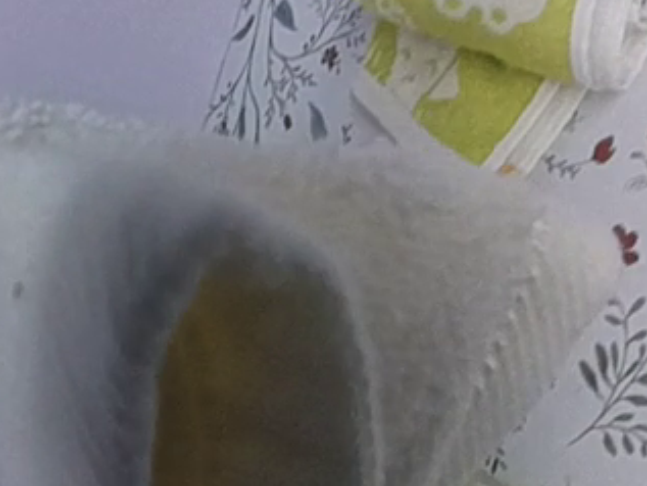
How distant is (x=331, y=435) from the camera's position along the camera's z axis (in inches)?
2.60

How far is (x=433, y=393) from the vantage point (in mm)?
73

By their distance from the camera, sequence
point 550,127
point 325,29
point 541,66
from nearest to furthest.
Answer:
point 541,66
point 550,127
point 325,29

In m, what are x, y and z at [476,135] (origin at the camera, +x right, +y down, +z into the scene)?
(0.066, -0.045, 0.293)

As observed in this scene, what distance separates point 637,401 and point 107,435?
231mm

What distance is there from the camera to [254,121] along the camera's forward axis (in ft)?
1.473

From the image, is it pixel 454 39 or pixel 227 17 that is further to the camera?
pixel 227 17

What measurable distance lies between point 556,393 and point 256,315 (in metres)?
0.233

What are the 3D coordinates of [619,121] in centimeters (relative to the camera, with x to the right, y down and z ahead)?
(12.0, -4.8, 26.3)

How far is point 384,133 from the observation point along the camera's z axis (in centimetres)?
35.9

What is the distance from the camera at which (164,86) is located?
46.9cm

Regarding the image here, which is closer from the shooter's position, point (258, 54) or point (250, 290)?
point (250, 290)

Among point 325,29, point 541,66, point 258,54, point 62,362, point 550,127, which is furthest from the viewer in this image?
point 258,54

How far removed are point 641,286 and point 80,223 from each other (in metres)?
0.236

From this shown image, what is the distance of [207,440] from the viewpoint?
0.062 metres

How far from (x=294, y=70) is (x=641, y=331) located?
0.868 ft

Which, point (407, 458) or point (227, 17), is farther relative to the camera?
point (227, 17)

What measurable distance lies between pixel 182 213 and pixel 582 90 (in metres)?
0.250

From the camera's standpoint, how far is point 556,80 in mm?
258

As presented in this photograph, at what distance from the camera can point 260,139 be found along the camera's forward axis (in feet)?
1.446

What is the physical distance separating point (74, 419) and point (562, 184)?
0.833ft

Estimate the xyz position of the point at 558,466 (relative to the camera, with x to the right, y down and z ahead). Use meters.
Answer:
(0.096, 0.087, 0.259)

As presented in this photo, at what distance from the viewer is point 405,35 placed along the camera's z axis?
0.340 metres
